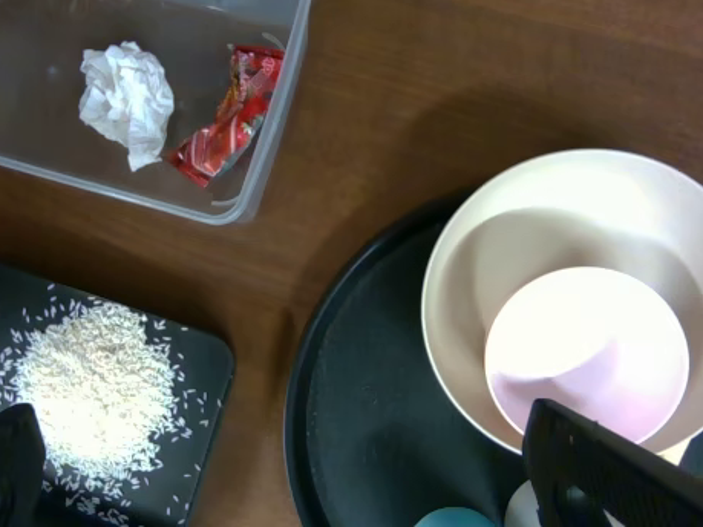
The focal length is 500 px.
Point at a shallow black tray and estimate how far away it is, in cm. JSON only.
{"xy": [389, 457], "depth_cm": 37.1}
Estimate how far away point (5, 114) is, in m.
0.42
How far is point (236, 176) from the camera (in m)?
0.40
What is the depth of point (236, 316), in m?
0.39
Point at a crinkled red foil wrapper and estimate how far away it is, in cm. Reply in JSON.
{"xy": [210, 152], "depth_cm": 37.1}
